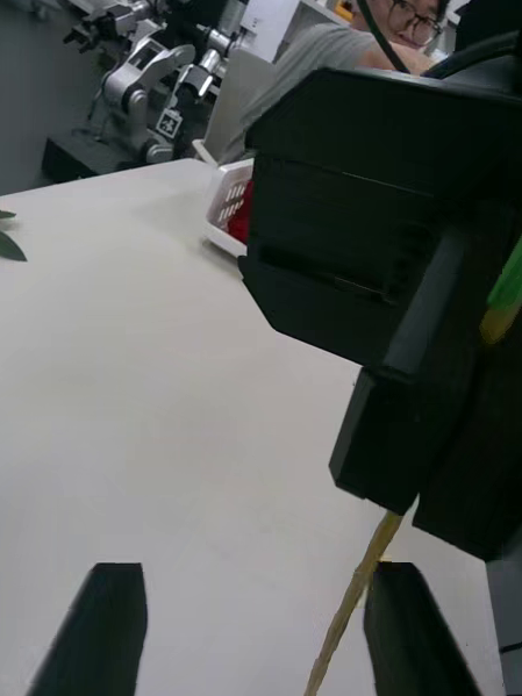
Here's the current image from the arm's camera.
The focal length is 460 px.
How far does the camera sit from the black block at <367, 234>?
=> 4.1 inches
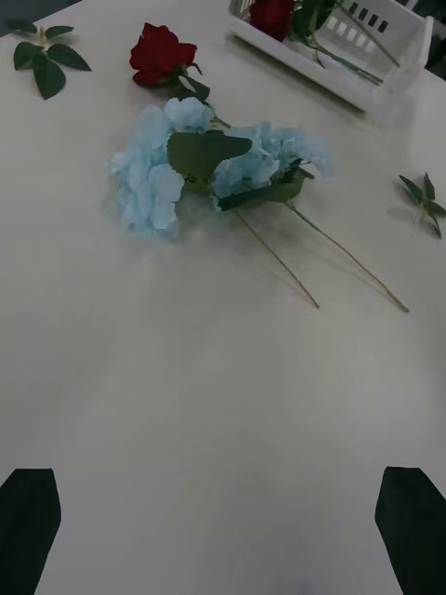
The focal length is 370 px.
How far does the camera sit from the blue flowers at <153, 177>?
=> 14.6 inches
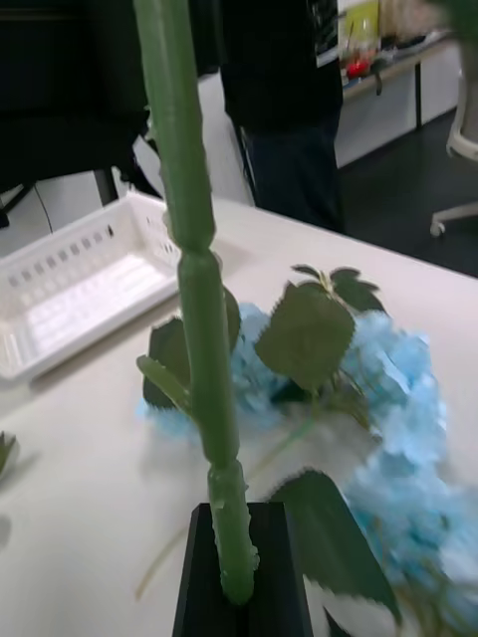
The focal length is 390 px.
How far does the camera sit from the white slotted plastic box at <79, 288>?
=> 30.1 inches
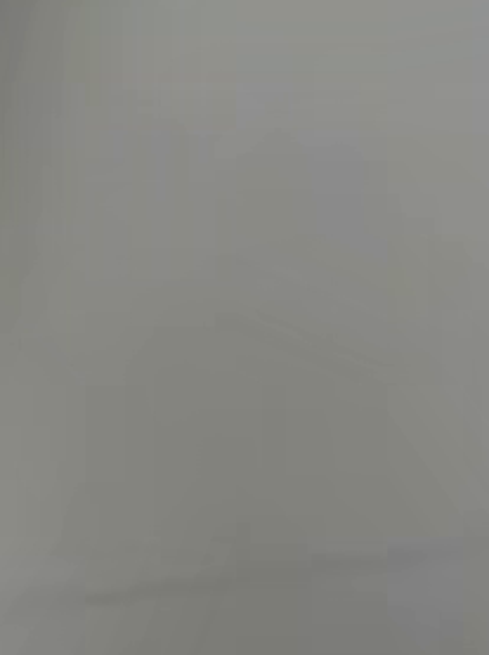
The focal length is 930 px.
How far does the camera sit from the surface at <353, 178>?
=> 17.0 inches
